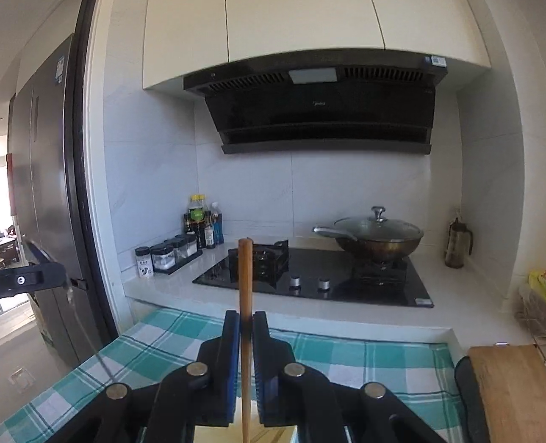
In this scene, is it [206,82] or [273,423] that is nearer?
[273,423]

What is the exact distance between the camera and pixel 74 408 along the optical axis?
0.299 metres

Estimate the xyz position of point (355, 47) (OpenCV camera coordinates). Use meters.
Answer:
(0.257, -0.521, 0.622)

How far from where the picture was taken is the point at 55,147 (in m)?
0.712

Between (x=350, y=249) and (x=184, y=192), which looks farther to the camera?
(x=184, y=192)

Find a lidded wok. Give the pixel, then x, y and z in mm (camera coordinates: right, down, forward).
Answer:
(375, 235), at (298, 36, 712)

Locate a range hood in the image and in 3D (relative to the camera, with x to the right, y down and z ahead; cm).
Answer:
(316, 113), at (17.0, -40.7, 91.0)

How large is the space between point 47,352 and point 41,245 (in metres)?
1.291

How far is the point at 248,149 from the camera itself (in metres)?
1.083

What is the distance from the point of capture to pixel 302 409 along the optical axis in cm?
5.8

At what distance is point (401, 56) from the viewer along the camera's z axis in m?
0.595

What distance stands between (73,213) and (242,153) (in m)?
0.732

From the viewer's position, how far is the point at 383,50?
0.606 meters

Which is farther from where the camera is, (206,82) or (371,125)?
(371,125)

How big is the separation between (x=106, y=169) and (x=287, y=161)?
0.737m

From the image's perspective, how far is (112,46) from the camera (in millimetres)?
646

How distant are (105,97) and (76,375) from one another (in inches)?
33.13

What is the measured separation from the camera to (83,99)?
609mm

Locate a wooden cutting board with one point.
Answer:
(519, 405)

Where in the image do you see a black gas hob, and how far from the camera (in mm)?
[312, 278], 823 mm

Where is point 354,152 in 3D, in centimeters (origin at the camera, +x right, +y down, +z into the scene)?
(34.7, -29.7, 104.3)

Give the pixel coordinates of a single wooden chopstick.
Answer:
[246,337]
